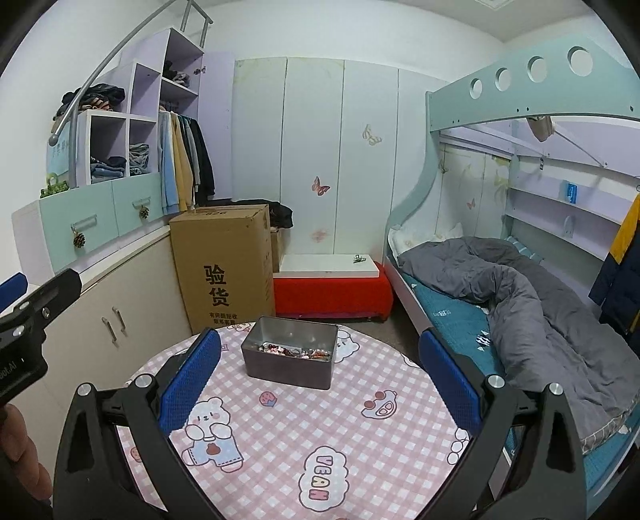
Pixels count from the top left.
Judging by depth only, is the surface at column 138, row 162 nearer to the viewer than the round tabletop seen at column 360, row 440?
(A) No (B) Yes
A
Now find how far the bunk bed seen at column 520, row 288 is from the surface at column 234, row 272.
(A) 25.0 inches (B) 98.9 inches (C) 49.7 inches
C
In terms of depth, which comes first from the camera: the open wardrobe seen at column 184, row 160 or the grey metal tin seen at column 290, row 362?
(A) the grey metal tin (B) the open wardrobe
A
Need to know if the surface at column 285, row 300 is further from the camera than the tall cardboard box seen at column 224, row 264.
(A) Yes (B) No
A
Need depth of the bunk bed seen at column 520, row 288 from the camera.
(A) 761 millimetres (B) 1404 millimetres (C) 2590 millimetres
A
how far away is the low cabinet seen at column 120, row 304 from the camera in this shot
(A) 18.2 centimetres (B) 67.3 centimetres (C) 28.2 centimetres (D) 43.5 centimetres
B
